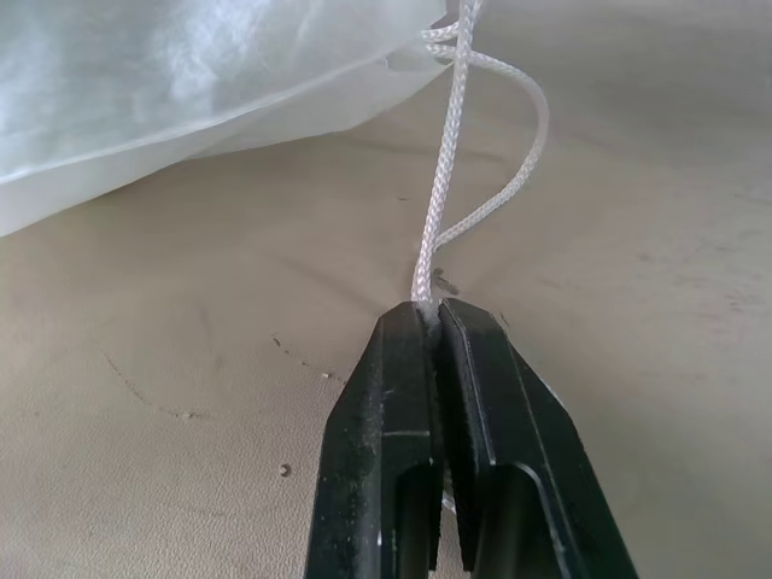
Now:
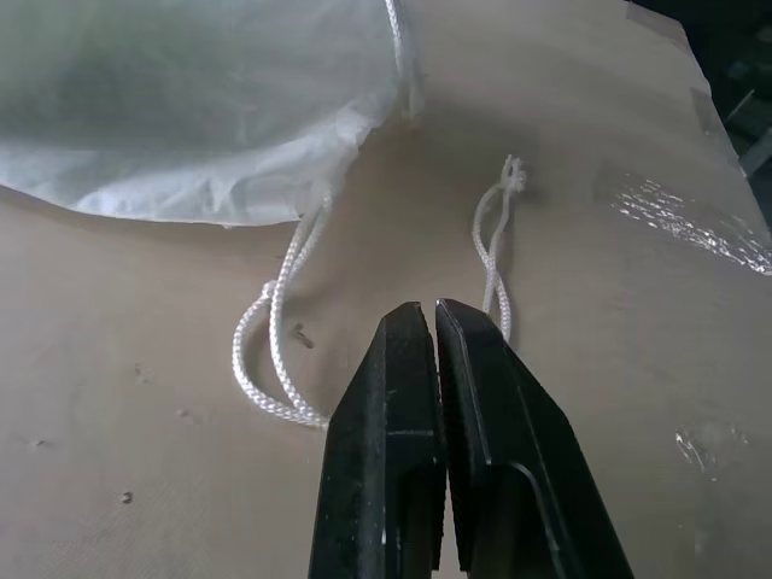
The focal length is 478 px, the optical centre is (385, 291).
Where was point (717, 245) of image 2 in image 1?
out of view
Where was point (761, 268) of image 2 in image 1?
out of view
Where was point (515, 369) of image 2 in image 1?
on the gripper
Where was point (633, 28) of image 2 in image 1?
out of view
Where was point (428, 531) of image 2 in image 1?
on the gripper
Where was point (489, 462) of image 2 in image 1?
on the gripper
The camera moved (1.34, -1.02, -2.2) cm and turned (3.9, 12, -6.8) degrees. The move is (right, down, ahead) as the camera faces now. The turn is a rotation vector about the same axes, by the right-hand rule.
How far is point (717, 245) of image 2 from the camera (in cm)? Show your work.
Match in image 1: out of view, so can't triangulate
Estimated depth ≈ 24.0 cm
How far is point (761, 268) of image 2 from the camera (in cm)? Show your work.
Match in image 1: out of view, so can't triangulate
Estimated depth ≈ 23.8 cm
